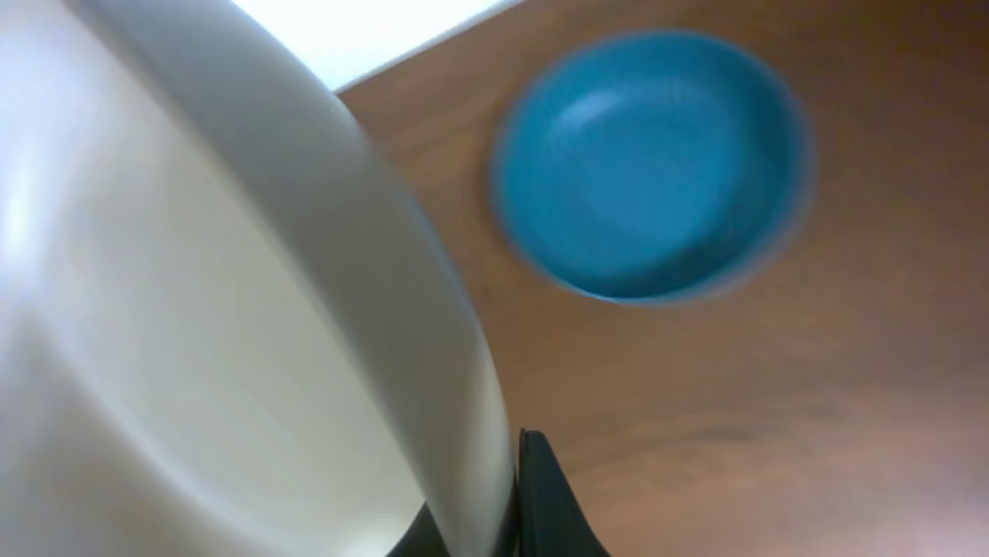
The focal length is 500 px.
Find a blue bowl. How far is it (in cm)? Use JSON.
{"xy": [651, 169], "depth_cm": 38.6}
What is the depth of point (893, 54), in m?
0.355
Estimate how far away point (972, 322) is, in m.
0.304
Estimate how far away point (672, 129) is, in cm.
38.7
